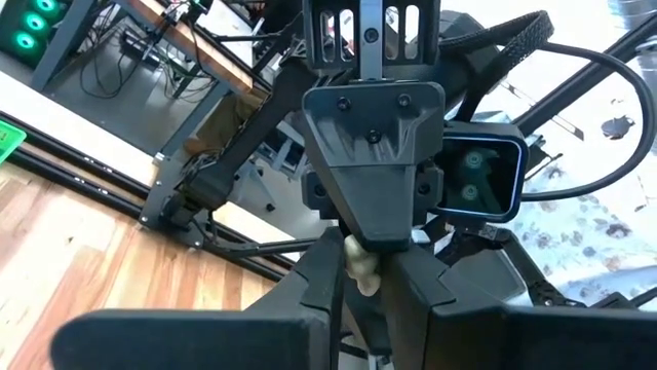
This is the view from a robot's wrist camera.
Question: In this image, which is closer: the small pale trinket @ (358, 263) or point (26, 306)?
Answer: the small pale trinket @ (358, 263)

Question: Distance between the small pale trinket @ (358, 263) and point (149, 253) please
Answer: 0.586 m

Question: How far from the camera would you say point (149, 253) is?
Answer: 0.578 m

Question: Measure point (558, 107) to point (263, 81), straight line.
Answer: 1.371 m

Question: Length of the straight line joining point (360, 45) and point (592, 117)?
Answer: 5.131 m

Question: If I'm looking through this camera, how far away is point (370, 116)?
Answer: 0.139 m

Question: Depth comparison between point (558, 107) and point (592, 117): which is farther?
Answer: point (592, 117)

